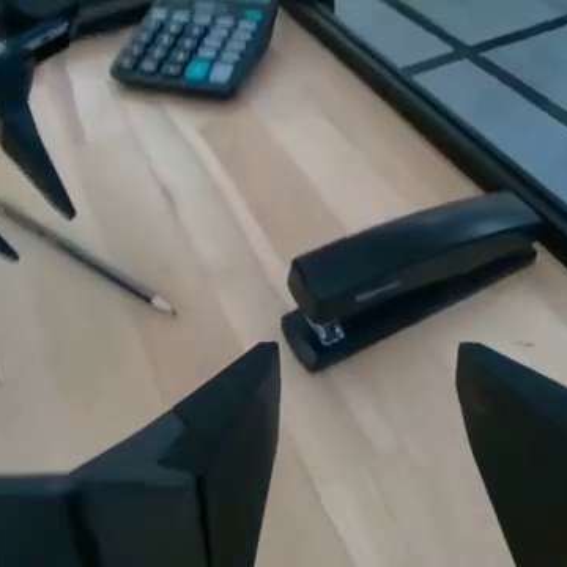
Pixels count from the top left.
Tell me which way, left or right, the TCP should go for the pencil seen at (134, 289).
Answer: left
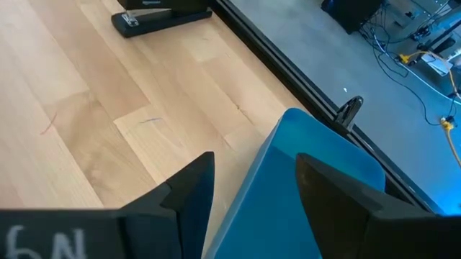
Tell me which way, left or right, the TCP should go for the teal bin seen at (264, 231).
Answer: right
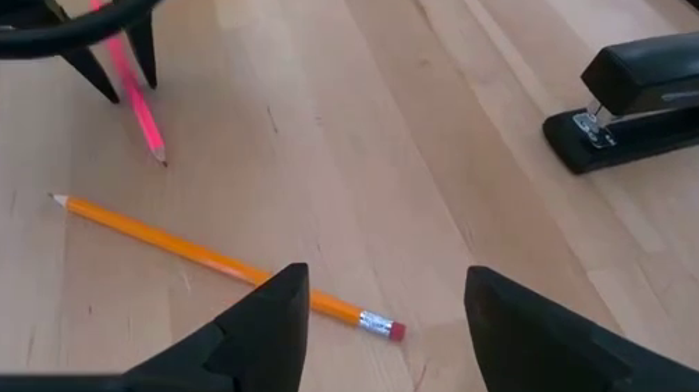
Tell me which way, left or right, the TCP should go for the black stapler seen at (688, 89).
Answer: right
